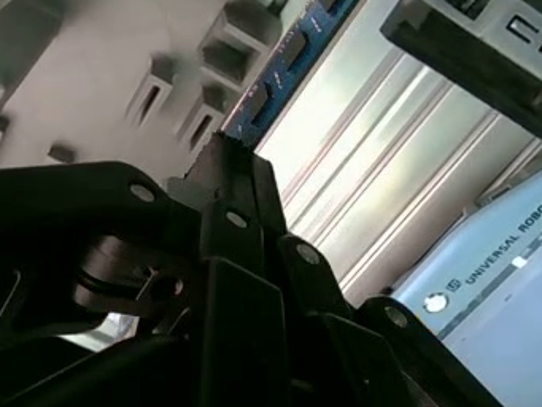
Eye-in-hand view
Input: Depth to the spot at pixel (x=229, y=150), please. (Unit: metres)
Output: about 0.156 m
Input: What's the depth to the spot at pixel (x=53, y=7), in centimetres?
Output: about 35.6 cm
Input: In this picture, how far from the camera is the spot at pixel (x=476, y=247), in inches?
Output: about 16.7 in
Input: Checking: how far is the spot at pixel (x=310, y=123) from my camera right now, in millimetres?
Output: about 415 mm
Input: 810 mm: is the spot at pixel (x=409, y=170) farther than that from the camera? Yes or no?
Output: no
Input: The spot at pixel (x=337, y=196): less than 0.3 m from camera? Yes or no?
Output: no
